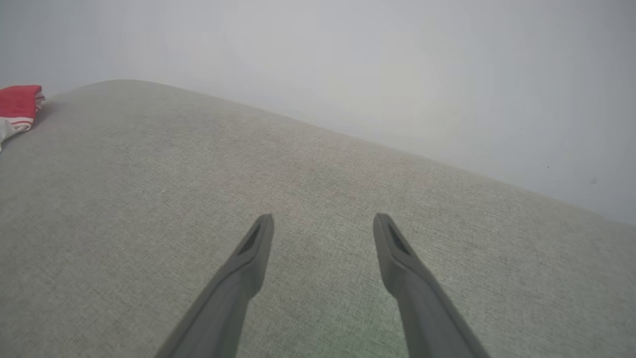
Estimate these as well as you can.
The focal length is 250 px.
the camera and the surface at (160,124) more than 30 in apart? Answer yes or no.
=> No.
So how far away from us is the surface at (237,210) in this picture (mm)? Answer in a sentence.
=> The range from the camera to the surface at (237,210) is 222 mm.
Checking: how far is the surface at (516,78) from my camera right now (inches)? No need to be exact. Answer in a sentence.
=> Looking through the camera, the surface at (516,78) is about 12 in away.
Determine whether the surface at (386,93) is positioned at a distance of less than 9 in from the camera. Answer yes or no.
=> No.
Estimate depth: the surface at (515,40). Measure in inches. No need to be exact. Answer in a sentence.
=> The surface at (515,40) is at a depth of 12 in.
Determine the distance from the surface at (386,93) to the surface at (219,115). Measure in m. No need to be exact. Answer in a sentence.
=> The segment joining the surface at (386,93) and the surface at (219,115) has a length of 0.27 m.
